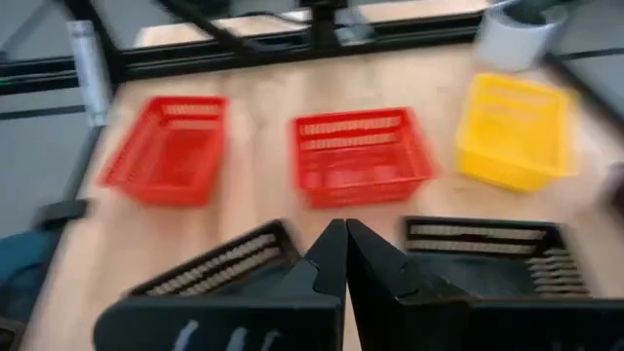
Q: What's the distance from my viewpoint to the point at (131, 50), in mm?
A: About 572 mm.
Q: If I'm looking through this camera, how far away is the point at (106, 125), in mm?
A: I'd estimate 483 mm.
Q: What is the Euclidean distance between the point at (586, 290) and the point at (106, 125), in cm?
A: Roughly 61.2 cm.
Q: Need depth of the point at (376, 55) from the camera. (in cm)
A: 55.8 cm.
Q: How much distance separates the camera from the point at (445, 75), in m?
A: Depth: 0.513 m.
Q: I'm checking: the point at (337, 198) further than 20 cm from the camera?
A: Yes
